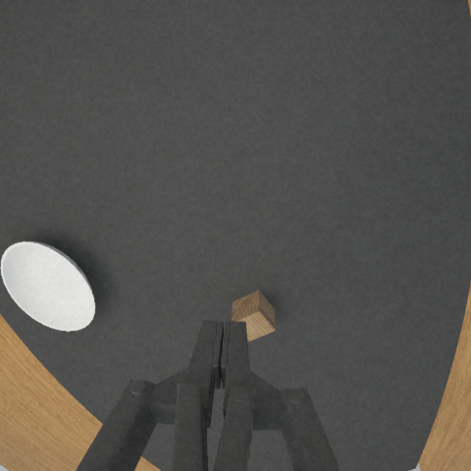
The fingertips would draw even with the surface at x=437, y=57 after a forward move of 16.8 centimetres.
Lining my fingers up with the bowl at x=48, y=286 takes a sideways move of 21.7 centimetres to the left.
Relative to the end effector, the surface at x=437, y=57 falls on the right.
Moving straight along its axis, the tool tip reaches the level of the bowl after 15.6 centimetres.
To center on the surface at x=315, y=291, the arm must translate right.
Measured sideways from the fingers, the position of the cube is 0.9 centimetres to the right.
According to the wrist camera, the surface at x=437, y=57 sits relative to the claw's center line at 10.2 centimetres up.
